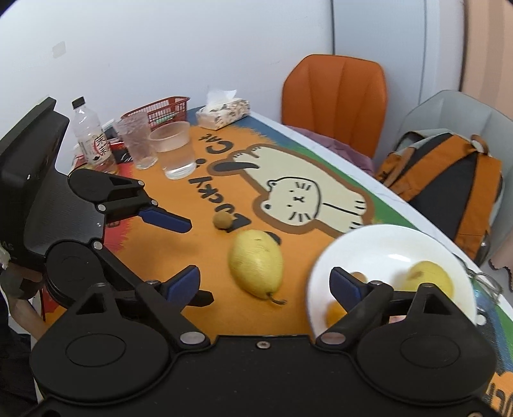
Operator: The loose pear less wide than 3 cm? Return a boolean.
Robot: False
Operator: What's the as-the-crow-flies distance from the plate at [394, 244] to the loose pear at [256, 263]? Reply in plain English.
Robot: That's roughly 17.9 cm.
